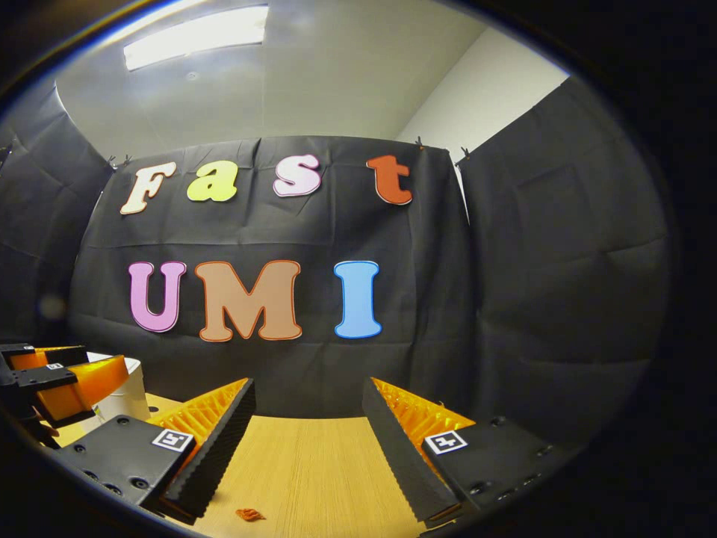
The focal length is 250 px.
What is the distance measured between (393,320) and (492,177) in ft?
2.496

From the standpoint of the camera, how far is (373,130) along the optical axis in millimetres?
1982

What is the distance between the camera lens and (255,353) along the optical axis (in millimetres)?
686

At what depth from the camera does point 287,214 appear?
820 millimetres

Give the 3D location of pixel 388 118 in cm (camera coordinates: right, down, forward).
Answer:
(35.5, -153.5, 183.1)

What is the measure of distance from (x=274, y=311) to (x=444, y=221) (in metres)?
0.730

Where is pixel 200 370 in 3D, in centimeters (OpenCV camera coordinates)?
(-51.9, 38.6, 63.4)

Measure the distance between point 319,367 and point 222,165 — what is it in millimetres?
991

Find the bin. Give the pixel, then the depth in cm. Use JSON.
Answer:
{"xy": [125, 392], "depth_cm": 23.5}

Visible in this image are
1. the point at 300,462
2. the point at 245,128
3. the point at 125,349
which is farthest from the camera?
the point at 245,128

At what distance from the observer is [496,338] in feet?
2.442

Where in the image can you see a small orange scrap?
(249, 515)

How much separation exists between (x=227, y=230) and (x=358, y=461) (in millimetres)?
923

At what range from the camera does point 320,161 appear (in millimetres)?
921

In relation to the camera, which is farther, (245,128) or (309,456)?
(245,128)

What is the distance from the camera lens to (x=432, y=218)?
90.2 cm

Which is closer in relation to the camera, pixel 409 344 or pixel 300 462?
pixel 300 462

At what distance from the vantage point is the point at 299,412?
0.677 meters

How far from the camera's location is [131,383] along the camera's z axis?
0.268m
